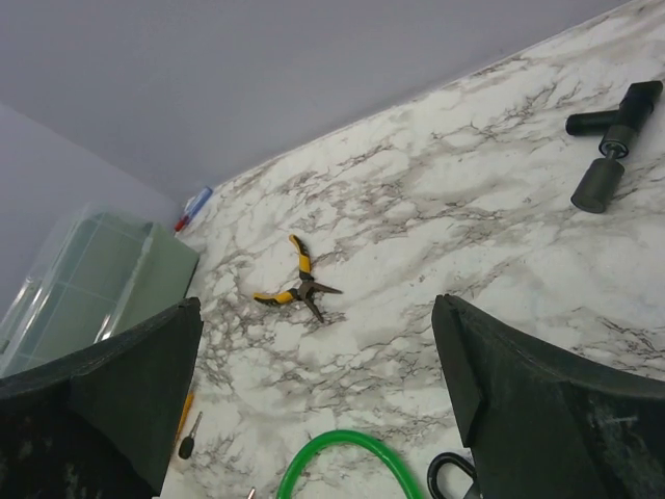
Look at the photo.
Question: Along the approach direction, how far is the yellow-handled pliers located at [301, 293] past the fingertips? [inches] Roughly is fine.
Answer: 9in

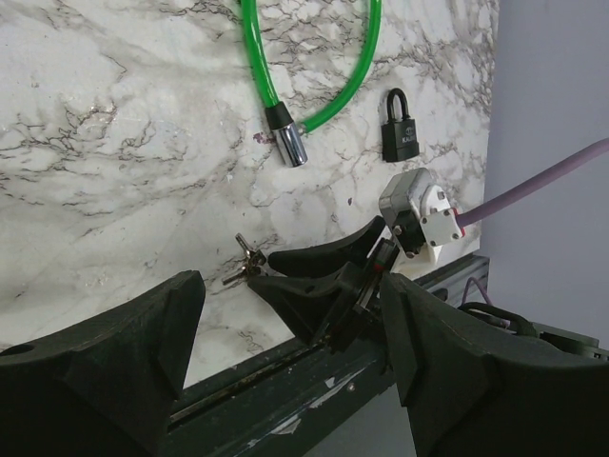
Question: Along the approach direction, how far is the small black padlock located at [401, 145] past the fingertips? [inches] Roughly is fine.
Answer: 12in

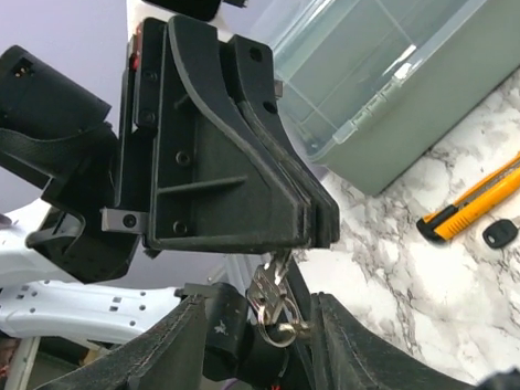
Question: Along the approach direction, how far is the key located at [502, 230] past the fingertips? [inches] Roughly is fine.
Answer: 7in

